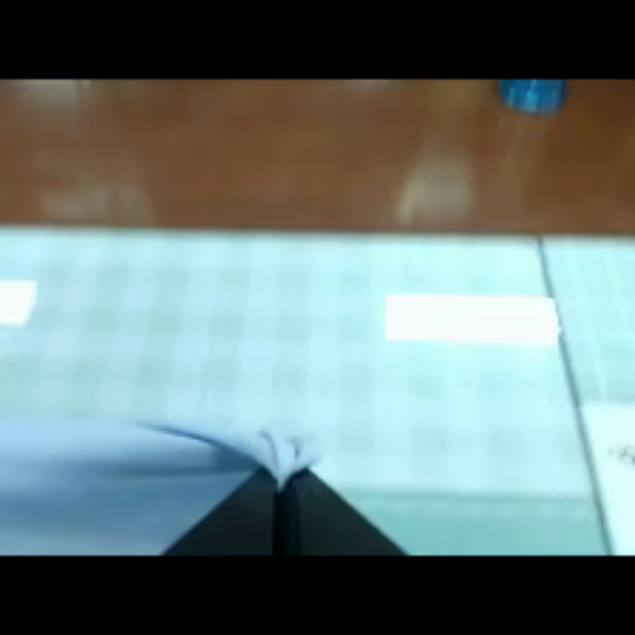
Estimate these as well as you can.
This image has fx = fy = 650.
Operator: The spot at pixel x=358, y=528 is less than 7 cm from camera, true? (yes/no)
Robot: No
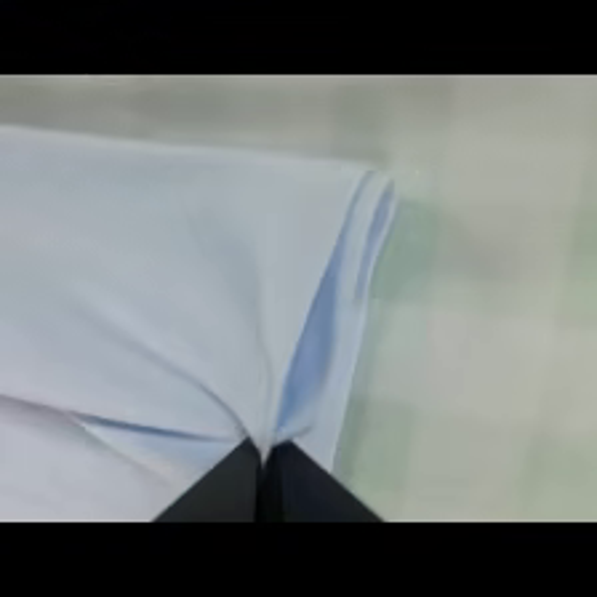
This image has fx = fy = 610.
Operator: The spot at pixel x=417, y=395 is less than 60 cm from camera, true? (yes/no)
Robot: Yes
